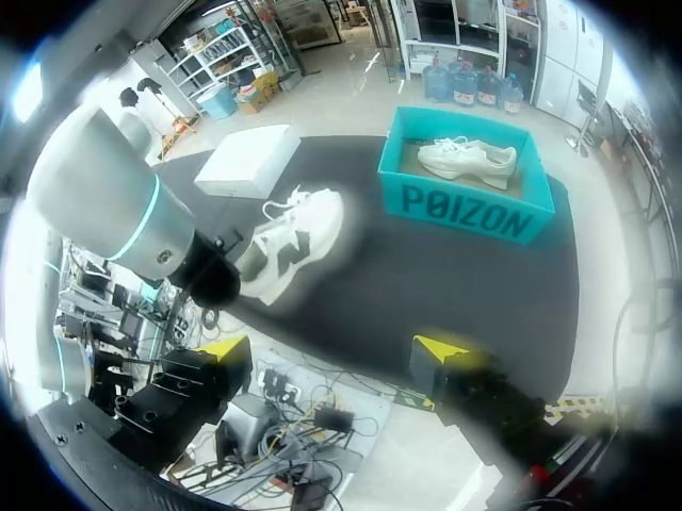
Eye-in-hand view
does the shoe @ (290, 247) sit further than 22 cm away from the lens
(Y/N)
Answer:
Y
Is it more than 100 cm from the camera to the spot at (333, 108)? (Y/N)
Answer:
Y
Is the spot at (508, 277) more distant from the camera than 100 cm? (Y/N)
Answer:
N
Tell which is farther away: the spot at (289, 260) or the spot at (256, 86).
Answer:
the spot at (256, 86)
Need the camera-distance difference: the spot at (249, 200) minus the spot at (405, 308). Answer in centimeters. A rough figure will do.
Answer:
27 cm
Is it more than 86 cm from the camera to the spot at (380, 237)? (Y/N)
Answer:
N
